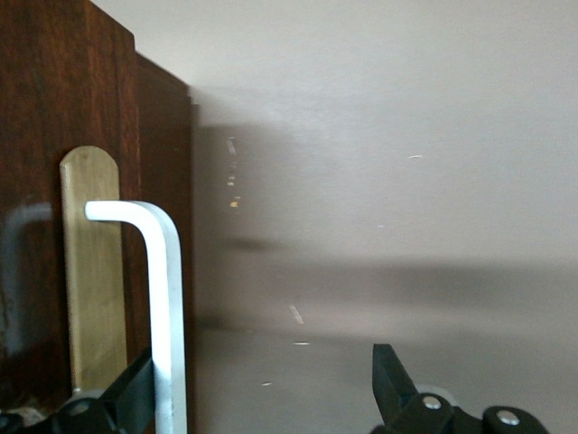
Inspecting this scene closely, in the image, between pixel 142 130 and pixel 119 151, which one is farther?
pixel 142 130

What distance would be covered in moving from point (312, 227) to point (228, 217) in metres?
0.069

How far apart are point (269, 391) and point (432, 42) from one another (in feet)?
0.964

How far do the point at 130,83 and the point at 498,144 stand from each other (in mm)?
233

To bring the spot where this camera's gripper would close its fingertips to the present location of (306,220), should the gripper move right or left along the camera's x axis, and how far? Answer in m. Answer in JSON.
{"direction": "right", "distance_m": 0.022}

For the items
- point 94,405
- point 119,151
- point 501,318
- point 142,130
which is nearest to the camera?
point 94,405

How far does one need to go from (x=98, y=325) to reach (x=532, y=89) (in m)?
0.290

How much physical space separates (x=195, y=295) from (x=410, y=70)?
241 mm

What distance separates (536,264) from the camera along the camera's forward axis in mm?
242

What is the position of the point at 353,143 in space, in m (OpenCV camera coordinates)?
(0.046, -0.057, 0.259)

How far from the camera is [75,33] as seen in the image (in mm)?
140

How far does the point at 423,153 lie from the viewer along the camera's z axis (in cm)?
25.0

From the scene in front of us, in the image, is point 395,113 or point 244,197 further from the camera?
point 244,197

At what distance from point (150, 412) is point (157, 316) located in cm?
3.9

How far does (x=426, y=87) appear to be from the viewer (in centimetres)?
24.6

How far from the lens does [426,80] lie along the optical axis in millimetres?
245

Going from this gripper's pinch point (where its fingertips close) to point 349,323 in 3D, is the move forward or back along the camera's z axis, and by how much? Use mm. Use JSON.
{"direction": "forward", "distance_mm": 107}

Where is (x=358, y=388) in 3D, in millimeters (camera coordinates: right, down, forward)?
(53, 132, 275)

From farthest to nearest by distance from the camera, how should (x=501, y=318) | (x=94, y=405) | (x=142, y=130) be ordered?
1. (x=501, y=318)
2. (x=142, y=130)
3. (x=94, y=405)

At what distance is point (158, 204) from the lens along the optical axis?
0.237 m

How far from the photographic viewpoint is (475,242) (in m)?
0.249

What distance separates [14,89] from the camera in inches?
4.65

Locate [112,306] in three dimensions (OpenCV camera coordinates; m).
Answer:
(-0.078, 0.037, 0.152)

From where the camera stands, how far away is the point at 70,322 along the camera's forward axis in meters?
0.135

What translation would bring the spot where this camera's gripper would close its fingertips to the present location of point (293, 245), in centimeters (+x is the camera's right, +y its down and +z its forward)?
(1.1, -4.3, 11.0)

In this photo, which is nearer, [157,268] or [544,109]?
[157,268]

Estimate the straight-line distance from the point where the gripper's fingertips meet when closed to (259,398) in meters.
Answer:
0.155
